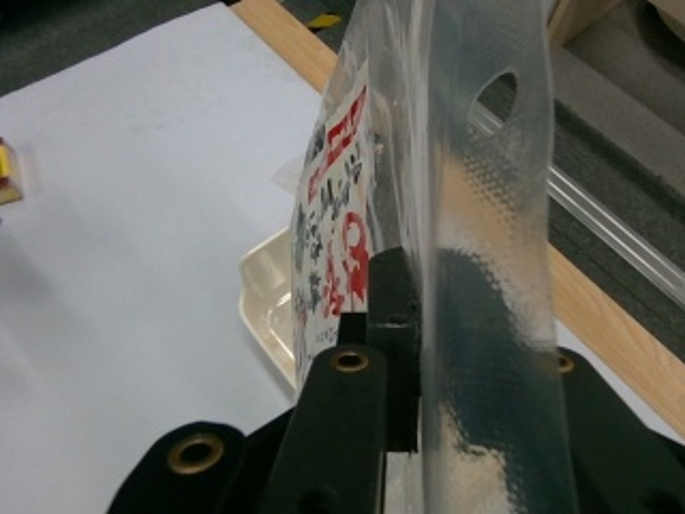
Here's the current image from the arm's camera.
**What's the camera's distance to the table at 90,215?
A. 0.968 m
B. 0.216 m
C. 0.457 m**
C

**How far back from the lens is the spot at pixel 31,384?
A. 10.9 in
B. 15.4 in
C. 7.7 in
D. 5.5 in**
B

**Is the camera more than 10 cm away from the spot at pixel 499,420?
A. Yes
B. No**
B

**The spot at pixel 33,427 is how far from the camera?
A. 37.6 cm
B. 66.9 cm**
A

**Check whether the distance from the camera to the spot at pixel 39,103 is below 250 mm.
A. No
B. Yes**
A

